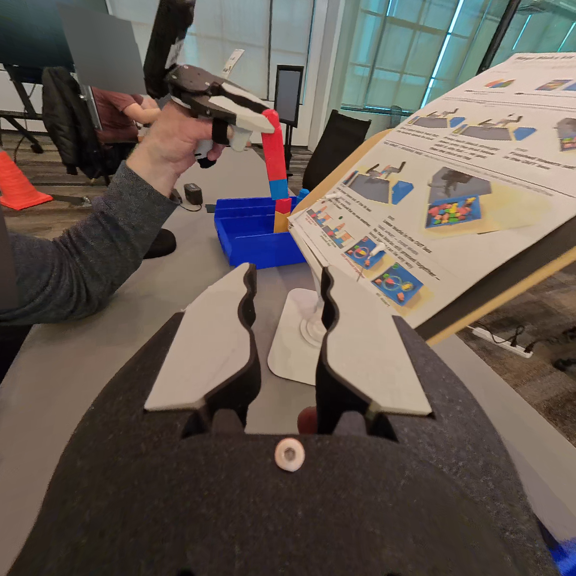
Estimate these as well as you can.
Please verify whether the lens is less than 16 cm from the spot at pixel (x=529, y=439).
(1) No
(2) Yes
(1) No
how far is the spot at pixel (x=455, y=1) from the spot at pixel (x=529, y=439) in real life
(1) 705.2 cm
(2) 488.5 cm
(1) 705.2 cm
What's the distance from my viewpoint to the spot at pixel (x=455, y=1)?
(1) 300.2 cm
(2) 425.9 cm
(2) 425.9 cm
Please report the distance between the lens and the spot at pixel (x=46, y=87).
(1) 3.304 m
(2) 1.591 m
(2) 1.591 m
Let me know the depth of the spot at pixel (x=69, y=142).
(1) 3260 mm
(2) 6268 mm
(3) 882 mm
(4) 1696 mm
(4) 1696 mm
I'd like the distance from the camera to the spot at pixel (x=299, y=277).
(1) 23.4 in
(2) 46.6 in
(1) 23.4 in
